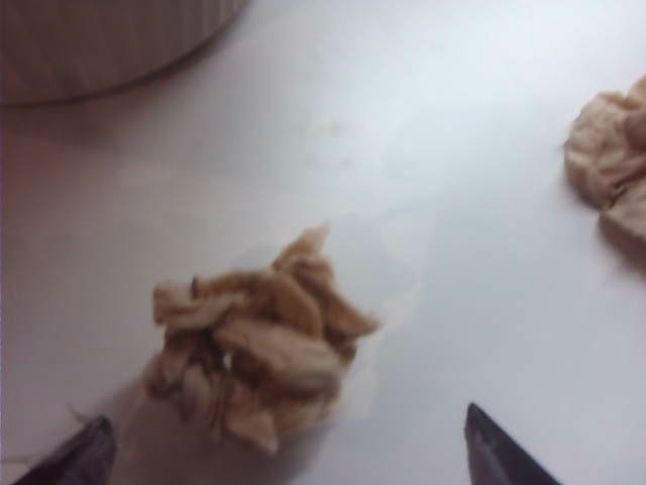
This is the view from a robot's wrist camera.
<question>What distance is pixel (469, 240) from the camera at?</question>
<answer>167mm</answer>
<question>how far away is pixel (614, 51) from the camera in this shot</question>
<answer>212mm</answer>
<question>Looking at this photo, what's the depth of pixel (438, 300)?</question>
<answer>157mm</answer>
